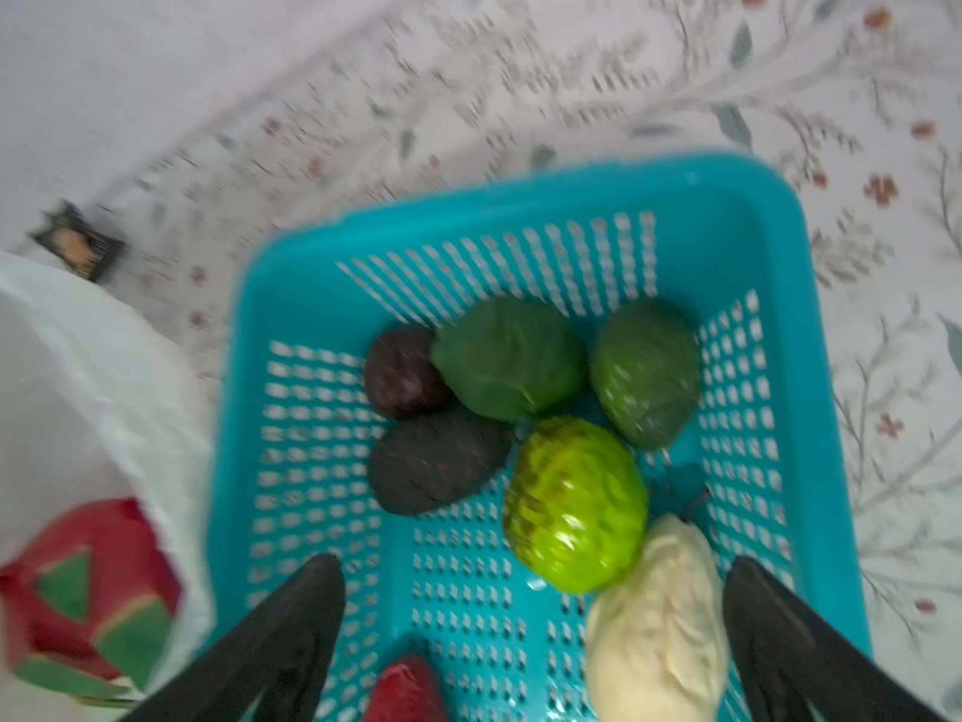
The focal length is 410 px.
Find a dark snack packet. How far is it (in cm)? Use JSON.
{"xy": [86, 249], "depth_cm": 40.5}
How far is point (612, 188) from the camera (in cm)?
16.6
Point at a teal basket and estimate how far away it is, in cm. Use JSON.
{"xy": [686, 229], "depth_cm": 17.9}
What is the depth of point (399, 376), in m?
0.24
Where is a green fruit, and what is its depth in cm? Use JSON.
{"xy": [577, 495], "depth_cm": 18.0}
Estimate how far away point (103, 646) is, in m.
0.23
